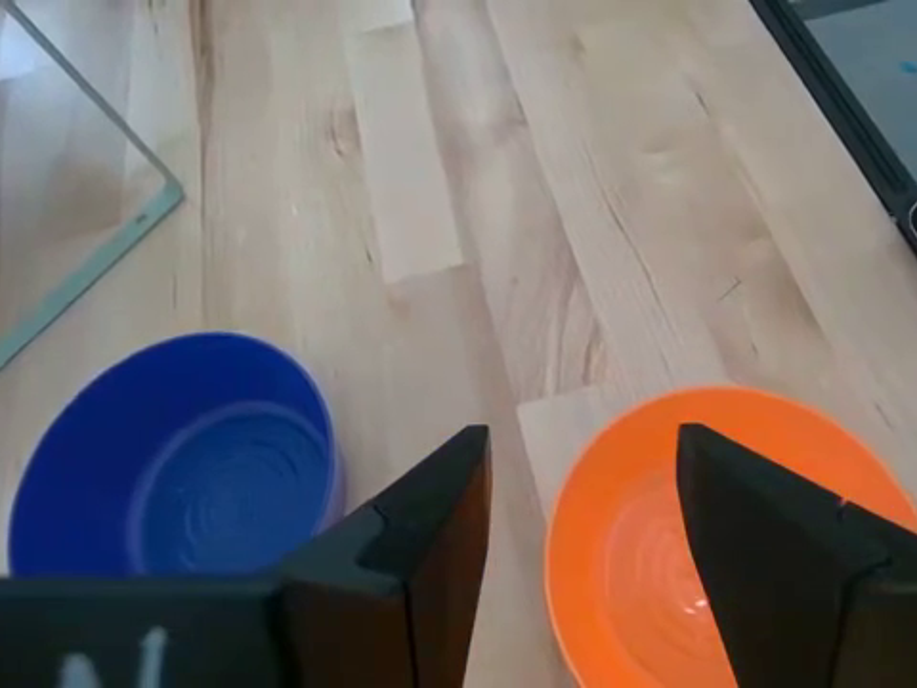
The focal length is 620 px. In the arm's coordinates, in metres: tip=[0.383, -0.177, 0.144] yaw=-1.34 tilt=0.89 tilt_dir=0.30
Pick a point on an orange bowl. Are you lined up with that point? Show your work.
Orange bowl: pixel (635, 629)
Where the gripper would land if lowered straight down: (594, 585)
Gap right in the picture ≈ 0.014 m
Gap up in the picture ≈ -0.012 m
Picture right, in the arm's axes = (cos(yaw), sin(yaw)) = (cos(-1.34), sin(-1.34)) = (0.229, -0.973)
Picture up, in the arm's axes = (-sin(yaw), cos(yaw)) = (0.973, 0.229)
Move = gap right · picture right + gap up · picture up = 0.014 · (0.229, -0.973) + (-0.012) · (0.973, 0.229) = (-0.008, -0.016) m
Target = tip + move = (0.383, -0.177) + (-0.008, -0.016) = (0.375, -0.193) m
Length of the move = √((-0.008)² + (-0.016)²) = 0.018 m
Lined up (within 0.02 m)? 0.018 < 0.02, so yes
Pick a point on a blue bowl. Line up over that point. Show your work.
Blue bowl: pixel (186, 480)
Where the gripper would land if lowered straight down: (594, 585)
Gap right in the picture ≈ -0.173 m
Gap up in the picture ≈ 0.048 m
Picture right, in the arm's axes = (cos(yaw), sin(yaw)) = (cos(-1.34), sin(-1.34)) = (0.229, -0.973)
Picture up, in the arm's axes = (-sin(yaw), cos(yaw)) = (0.973, 0.229)
Move = gap right · picture right + gap up · picture up = -0.173 · (0.229, -0.973) + 0.048 · (0.973, 0.229) = (0.007, 0.179) m
Target = tip + move = (0.383, -0.177) + (0.007, 0.179) = (0.390, 0.002) m
Length of the move = √(0.007² + 0.179²) = 0.179 m
Lined up to begin with (within 0.02 m)? 0.179 ≥ 0.02, so no
